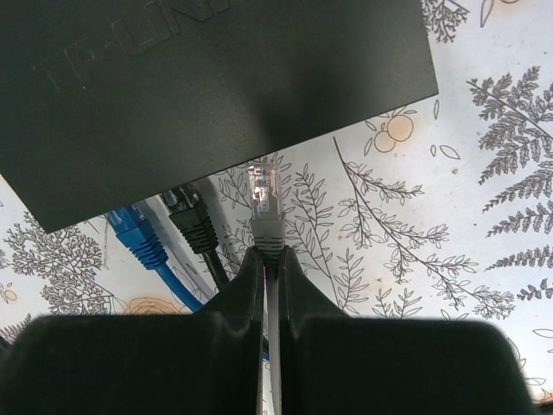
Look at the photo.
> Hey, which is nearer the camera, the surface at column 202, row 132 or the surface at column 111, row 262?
Should be the surface at column 202, row 132.
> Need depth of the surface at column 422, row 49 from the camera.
About 0.095 m from the camera.
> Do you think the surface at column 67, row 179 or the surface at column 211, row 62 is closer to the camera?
The surface at column 211, row 62, it seems.
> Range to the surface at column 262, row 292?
Depth: 0.093 m.
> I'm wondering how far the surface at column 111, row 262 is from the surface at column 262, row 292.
I get 0.119 m.
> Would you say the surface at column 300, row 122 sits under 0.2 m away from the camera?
yes
